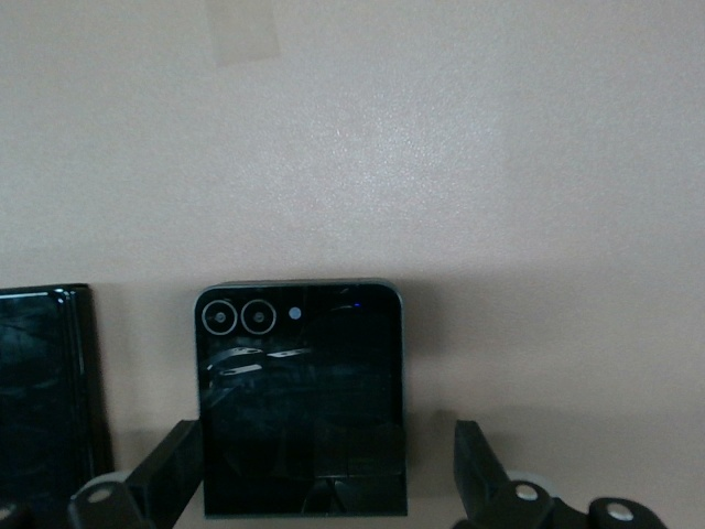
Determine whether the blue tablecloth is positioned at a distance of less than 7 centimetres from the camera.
not in view
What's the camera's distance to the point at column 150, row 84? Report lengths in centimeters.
15.3 centimetres
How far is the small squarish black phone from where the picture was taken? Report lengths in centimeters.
13.9 centimetres
